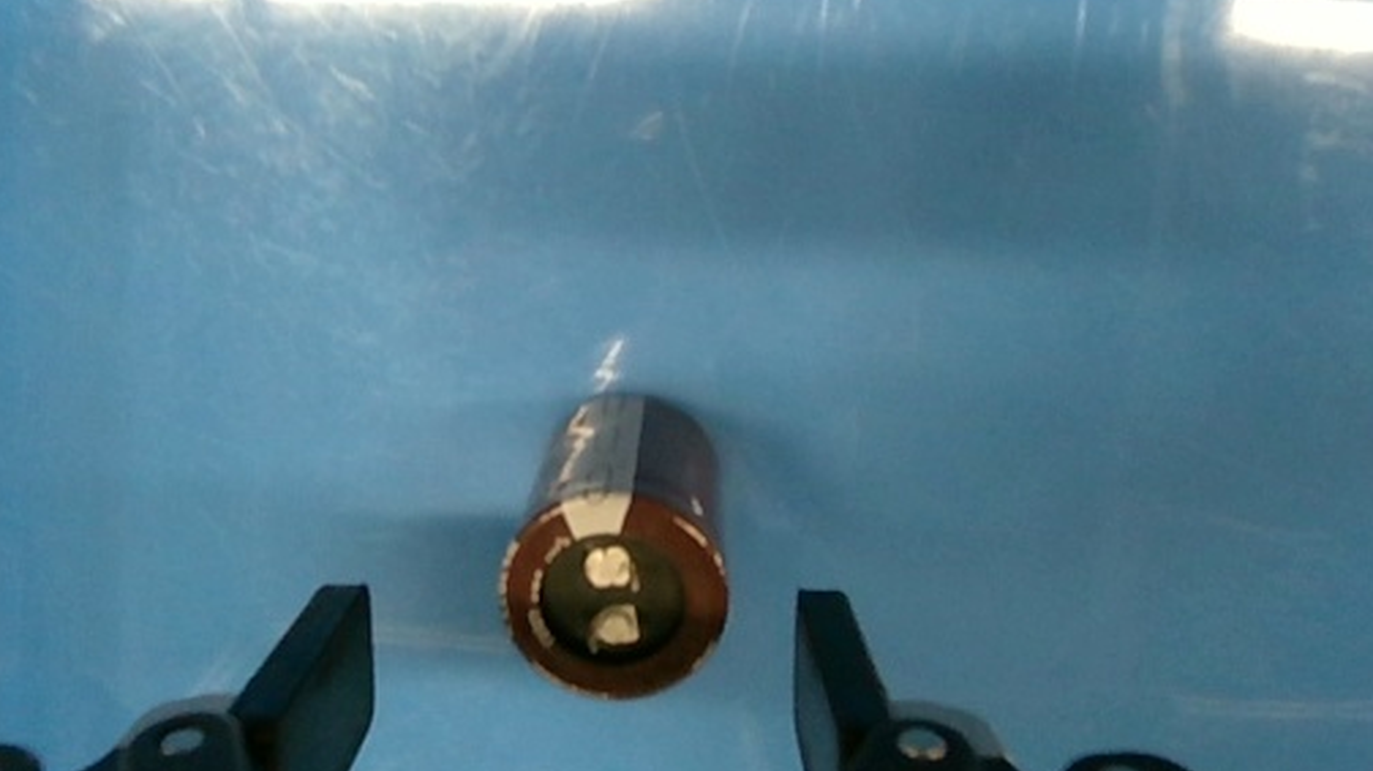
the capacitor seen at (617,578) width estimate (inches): 1.1
